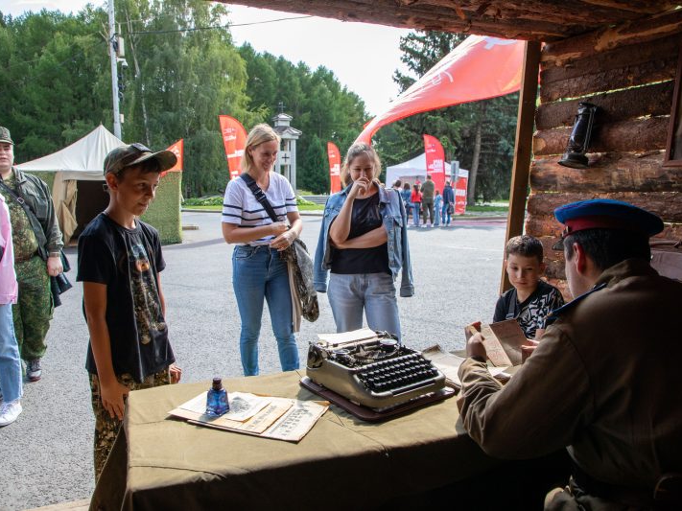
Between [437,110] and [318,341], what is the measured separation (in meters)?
26.8

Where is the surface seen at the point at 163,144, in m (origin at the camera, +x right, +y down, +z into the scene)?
(-12.59, -7.89, 34.42)

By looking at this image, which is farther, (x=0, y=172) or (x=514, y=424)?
(x=0, y=172)

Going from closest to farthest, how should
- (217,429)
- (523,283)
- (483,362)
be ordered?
1. (217,429)
2. (483,362)
3. (523,283)

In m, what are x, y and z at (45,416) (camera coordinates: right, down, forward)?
(-2.24, 1.22, 3.67)

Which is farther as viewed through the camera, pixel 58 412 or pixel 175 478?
pixel 58 412

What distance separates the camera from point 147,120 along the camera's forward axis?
34.4 m

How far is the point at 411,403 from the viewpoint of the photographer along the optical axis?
1.83m

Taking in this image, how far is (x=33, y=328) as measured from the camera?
418 cm

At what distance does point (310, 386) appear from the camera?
1980 mm

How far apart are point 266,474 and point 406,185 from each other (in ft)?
63.4

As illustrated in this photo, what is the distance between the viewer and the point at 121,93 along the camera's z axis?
2126 centimetres

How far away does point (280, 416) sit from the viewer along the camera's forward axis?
1.71m

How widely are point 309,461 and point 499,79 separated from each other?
403cm

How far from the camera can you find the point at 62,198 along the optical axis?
12.3m

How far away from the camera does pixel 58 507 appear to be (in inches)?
98.8

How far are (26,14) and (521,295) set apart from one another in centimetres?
5550

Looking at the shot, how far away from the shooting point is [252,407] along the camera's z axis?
1779 millimetres

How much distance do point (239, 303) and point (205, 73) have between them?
33.8m

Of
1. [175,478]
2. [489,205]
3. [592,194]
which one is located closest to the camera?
[175,478]

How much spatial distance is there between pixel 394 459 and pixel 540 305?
5.43ft

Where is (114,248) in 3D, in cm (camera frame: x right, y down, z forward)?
(-98, -3, 210)

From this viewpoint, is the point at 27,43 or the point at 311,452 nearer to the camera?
the point at 311,452
